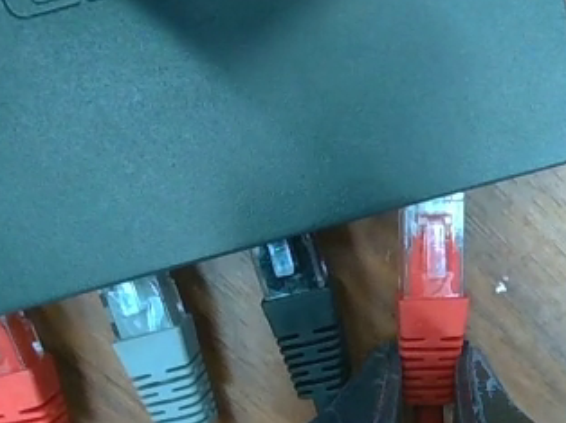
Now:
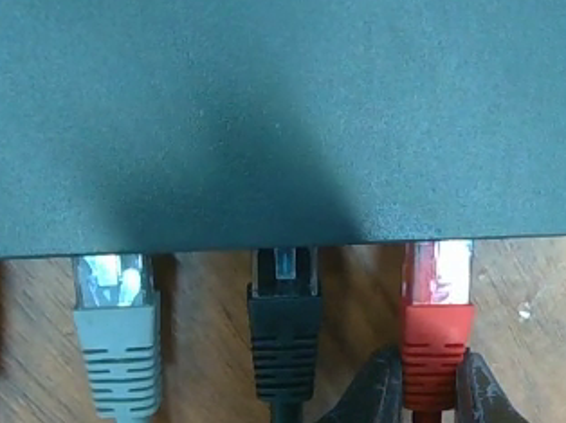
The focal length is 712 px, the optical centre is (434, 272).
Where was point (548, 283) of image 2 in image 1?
out of view
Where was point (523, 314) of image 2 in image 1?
out of view
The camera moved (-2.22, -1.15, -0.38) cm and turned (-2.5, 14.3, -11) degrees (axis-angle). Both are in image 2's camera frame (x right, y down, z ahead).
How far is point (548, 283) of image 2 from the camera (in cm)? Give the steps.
Match in image 1: out of view, so can't triangulate
Depth ≈ 15.7 cm
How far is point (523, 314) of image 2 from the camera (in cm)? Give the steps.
Match in image 1: out of view, so can't triangulate
Depth ≈ 15.8 cm
